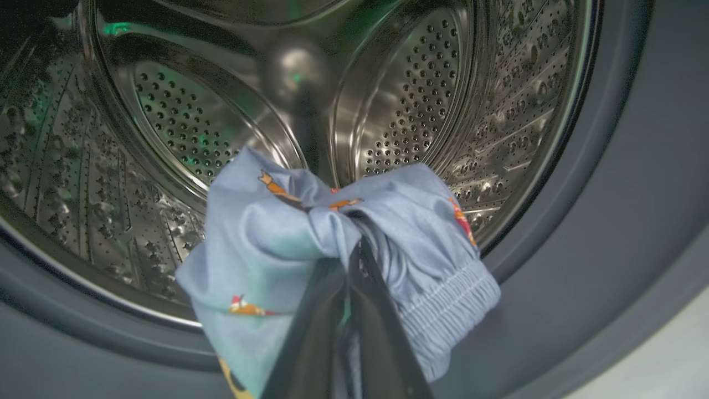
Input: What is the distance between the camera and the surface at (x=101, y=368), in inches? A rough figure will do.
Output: approximately 5in
